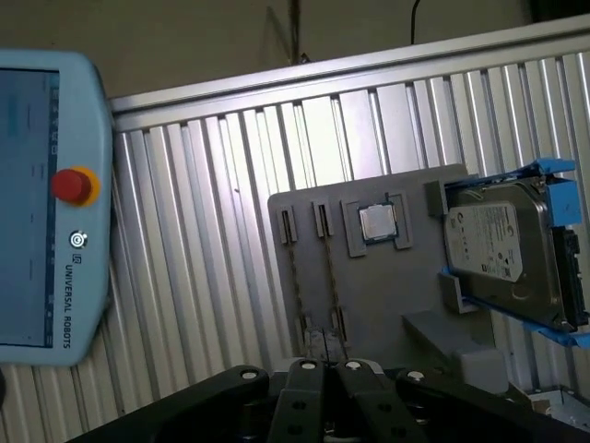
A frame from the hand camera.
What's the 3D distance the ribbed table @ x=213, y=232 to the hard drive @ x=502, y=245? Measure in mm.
roughly 263 mm
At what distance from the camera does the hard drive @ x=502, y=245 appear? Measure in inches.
The camera is 10.6 in from the hard drive @ x=502, y=245.
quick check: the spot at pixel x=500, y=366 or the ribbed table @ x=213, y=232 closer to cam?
Should be the spot at pixel x=500, y=366.
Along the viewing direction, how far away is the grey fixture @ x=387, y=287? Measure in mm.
Its depth is about 372 mm.
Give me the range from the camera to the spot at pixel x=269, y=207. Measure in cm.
About 37.2 cm.
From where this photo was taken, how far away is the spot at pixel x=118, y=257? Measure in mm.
Estimated at 377 mm.
